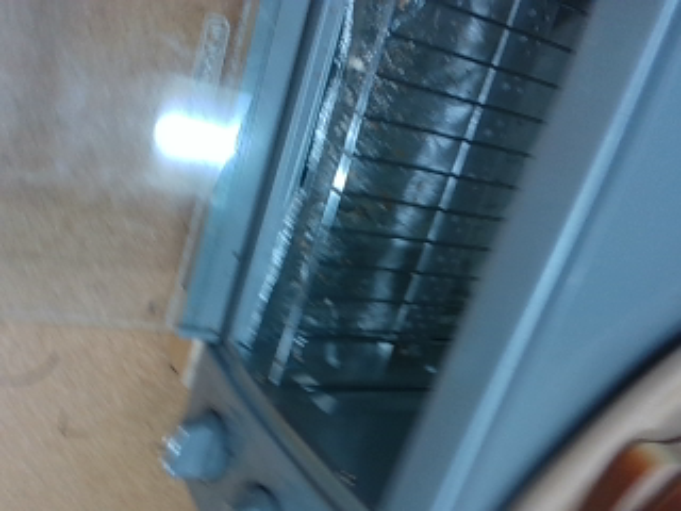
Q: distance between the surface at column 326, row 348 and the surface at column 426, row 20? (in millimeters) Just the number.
194
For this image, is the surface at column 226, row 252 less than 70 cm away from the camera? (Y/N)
Y
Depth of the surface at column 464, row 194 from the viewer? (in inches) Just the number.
15.9
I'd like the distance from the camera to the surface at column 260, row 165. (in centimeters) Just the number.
34.1
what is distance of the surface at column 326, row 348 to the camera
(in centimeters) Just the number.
39.1
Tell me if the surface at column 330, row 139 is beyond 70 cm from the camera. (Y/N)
N
